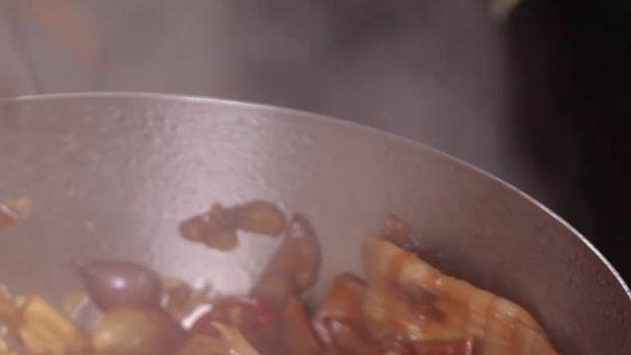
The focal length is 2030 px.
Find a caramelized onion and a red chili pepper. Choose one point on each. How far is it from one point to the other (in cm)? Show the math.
Caramelized onion: at (137, 334), depth ≈ 62.9 cm
Red chili pepper: at (243, 320), depth ≈ 62.6 cm
Difference in the image plane ≈ 3.3 cm
Depth difference = 62.9 - 62.6 = 0.3 cm
Total distance = √(difference in the image plane² + depth difference²) = √(3.3² + 0.3²) = 3.3 cm
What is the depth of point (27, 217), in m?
0.63
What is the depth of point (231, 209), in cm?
62.9
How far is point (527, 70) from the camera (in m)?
0.66
